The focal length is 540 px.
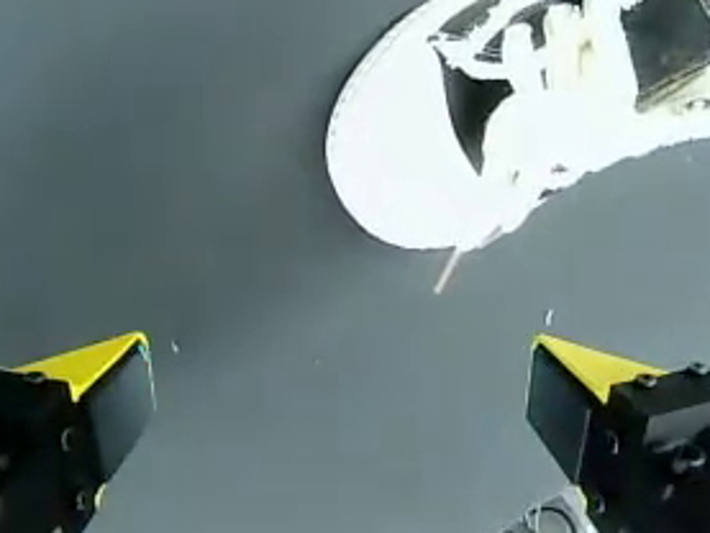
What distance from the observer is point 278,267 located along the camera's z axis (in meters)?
0.252

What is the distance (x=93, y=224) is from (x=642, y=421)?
0.237 meters

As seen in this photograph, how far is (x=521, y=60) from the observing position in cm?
16.9

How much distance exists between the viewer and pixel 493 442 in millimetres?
301

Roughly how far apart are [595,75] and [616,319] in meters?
0.179

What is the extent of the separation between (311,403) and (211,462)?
0.221ft

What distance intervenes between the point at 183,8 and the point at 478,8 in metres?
0.130

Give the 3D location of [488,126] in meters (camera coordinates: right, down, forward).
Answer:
(0.047, -0.048, 0.181)

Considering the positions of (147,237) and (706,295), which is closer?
(147,237)

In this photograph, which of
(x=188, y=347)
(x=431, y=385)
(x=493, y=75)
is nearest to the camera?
(x=493, y=75)

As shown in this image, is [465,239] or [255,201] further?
[255,201]

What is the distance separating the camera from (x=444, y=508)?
311mm

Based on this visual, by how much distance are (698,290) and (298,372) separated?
0.249 m

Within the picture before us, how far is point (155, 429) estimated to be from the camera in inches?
10.59

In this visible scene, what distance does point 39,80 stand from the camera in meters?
0.212

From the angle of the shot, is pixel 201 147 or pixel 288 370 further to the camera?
pixel 288 370

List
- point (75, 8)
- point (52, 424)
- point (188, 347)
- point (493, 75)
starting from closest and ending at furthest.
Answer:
point (52, 424)
point (493, 75)
point (75, 8)
point (188, 347)

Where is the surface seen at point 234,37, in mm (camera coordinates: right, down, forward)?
(-54, -100, 220)

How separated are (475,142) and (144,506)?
270mm

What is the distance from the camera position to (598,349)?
294 millimetres

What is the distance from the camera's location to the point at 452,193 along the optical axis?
19.9cm

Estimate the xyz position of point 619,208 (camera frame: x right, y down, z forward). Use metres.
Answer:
(0.144, -0.026, 0.271)

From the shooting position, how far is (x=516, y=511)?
32.2 cm
